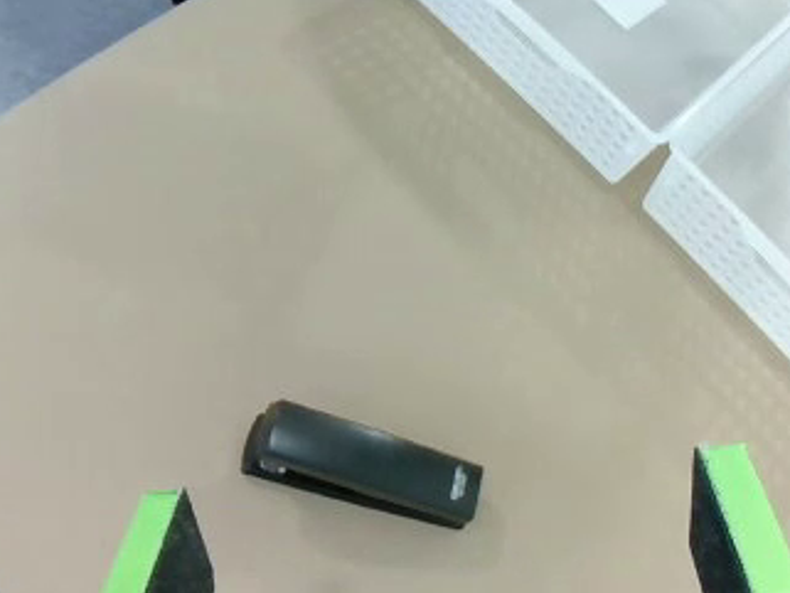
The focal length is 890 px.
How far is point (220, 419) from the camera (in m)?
0.461
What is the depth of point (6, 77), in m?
1.568
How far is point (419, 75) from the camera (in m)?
0.570
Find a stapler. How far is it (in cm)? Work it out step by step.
Pixel: (363, 468)
Endpoints: (250, 433), (478, 497)
Span in the image = √((478 − 250)² + (497 − 433)²) = 237 px
Physical span ≈ 11.7 cm
Distance from the camera = focal length × physical span ÷ span in the image = 890 × 11.7 ÷ 237 = 43.9 cm
